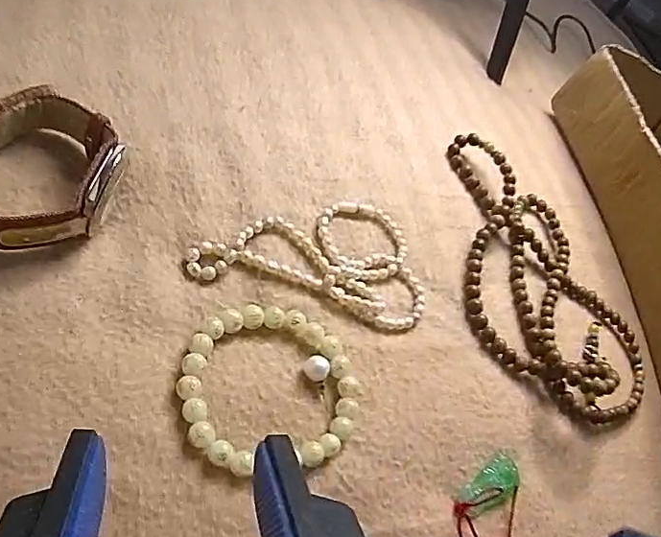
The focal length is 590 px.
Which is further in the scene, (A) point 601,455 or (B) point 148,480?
(A) point 601,455

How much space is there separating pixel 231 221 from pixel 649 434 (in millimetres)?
237

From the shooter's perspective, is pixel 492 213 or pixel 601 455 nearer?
pixel 601 455

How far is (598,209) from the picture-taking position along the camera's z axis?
13.52 inches

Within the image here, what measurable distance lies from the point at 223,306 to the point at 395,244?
8.4 centimetres

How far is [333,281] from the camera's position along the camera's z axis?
0.702 feet

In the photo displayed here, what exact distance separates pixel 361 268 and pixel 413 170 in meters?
0.070

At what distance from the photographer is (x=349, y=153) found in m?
0.259

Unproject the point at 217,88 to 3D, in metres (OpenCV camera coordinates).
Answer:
(-0.046, -0.078, 0.244)

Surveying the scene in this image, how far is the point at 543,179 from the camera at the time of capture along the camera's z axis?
0.328 metres

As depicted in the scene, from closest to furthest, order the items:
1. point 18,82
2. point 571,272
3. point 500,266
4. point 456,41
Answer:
point 18,82
point 500,266
point 571,272
point 456,41

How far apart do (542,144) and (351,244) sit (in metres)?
0.187

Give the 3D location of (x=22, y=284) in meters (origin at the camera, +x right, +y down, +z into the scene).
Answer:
(-0.094, 0.004, 0.164)

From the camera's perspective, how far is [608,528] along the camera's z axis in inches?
8.98

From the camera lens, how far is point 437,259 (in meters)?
0.252

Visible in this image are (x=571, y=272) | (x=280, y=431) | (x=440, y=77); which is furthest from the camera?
(x=440, y=77)

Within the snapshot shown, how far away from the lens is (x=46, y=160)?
190mm

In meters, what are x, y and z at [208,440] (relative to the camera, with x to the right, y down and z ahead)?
(-0.034, 0.050, 0.165)

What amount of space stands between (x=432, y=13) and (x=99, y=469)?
0.370 metres

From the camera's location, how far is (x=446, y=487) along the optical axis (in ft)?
0.656

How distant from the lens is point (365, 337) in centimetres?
21.5

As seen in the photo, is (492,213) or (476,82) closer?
(492,213)

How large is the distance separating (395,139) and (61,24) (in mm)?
162
